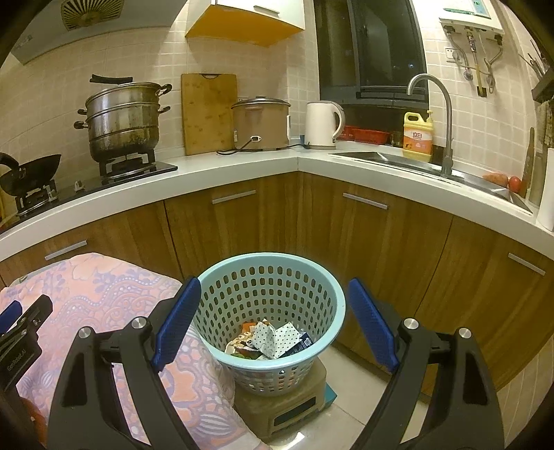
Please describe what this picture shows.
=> The picture shows a kitchen with wood-fronted cabinets, a pale worktop holding cookware and a kettle, and a perforated basket of assorted items in front, with black gripper parts at the edges.
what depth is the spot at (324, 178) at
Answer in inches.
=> around 25 inches
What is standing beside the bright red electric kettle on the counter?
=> The kettle is white, not red.
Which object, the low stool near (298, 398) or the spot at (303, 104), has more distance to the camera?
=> the spot at (303, 104)
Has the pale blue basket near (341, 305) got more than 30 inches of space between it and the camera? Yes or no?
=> no
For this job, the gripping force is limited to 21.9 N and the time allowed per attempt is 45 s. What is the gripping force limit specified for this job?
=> The gripping force limit is 21.9 N.
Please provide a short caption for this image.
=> Robot grippers facing a basket in a kitchen
